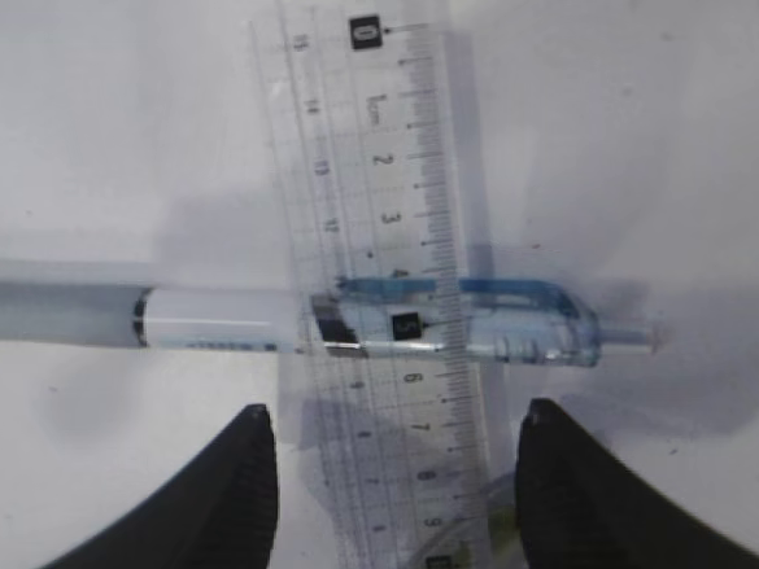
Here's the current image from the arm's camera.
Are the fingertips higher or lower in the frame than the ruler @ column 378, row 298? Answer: In the frame, the fingertips appear lower than the ruler @ column 378, row 298.
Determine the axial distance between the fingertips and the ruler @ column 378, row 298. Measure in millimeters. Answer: The ruler @ column 378, row 298: 7 millimeters.
